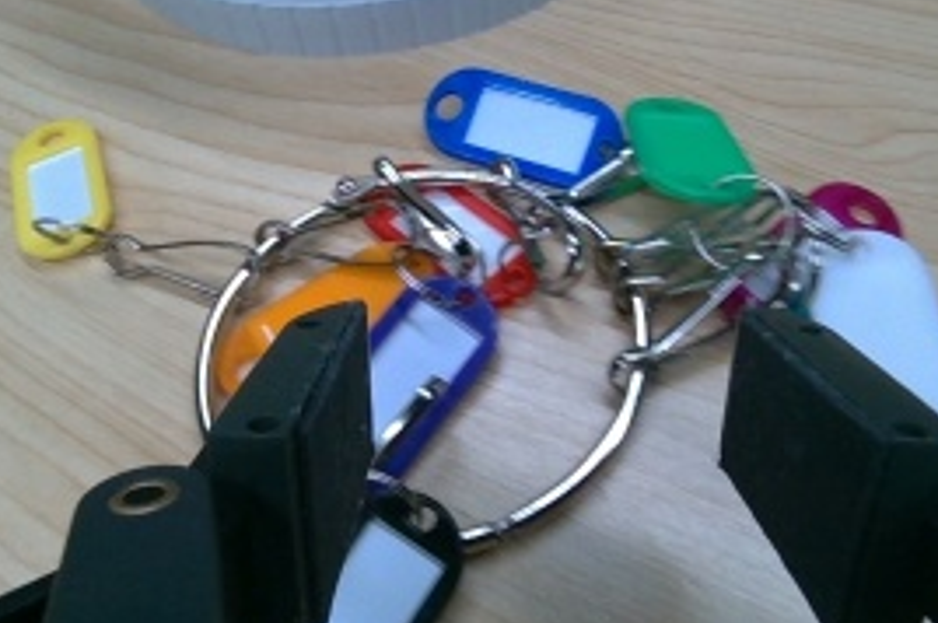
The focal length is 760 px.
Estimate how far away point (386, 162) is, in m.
0.170
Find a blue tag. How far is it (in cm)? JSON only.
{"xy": [498, 117], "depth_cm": 17.7}
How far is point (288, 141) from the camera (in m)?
0.187
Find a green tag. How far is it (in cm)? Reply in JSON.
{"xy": [687, 152], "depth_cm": 15.3}
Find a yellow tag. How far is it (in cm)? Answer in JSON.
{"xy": [61, 187], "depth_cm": 18.0}
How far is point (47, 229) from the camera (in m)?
0.173
